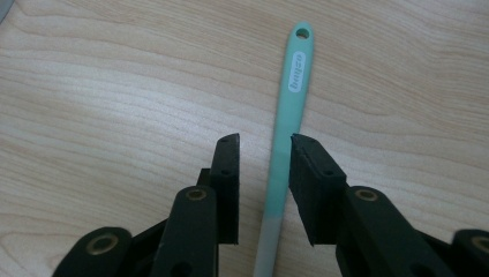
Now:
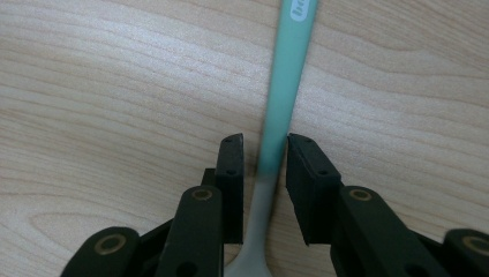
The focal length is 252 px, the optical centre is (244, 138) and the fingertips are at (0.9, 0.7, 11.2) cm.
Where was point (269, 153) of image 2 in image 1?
[275, 196]
